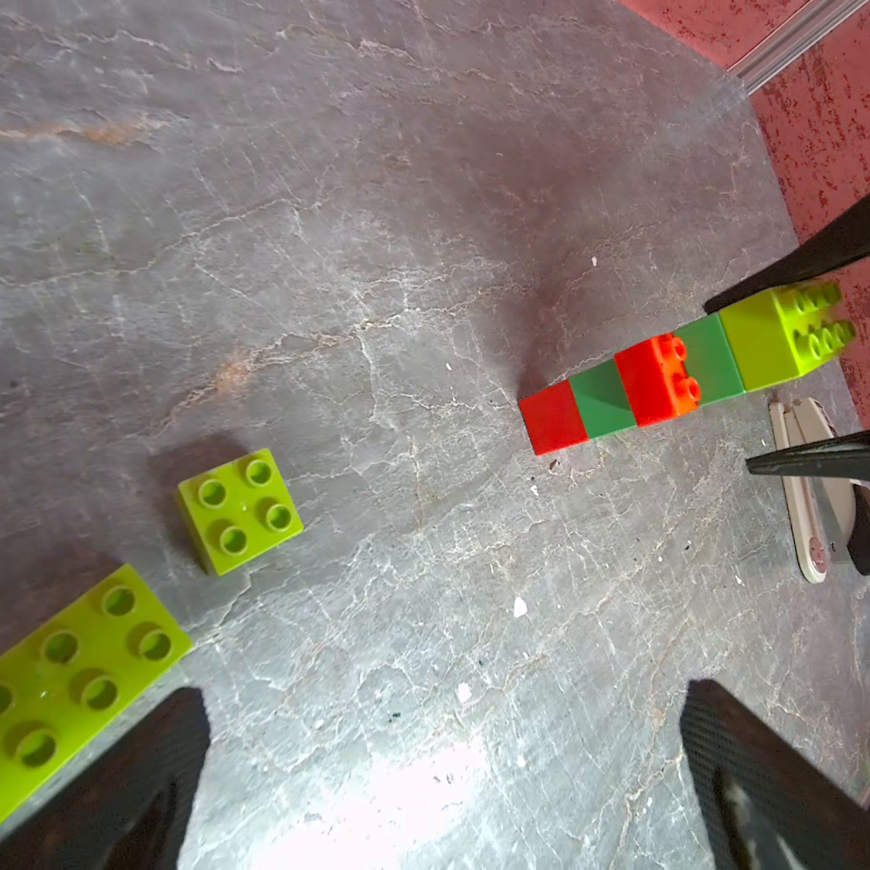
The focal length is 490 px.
To set a block down between the square lime brick at (235,502) and the top lime brick at (781,333) in the image, which side of the square lime brick at (235,502) should it go on, left or right?

Right.

Would the left arm have the shorter reach to the top lime brick at (781,333), if arms stood at the photo's left and right edges?

No.

Would shifting the gripper slightly leftward, as seen by the camera, bring it nearer to the square lime brick at (235,502)?

Yes.

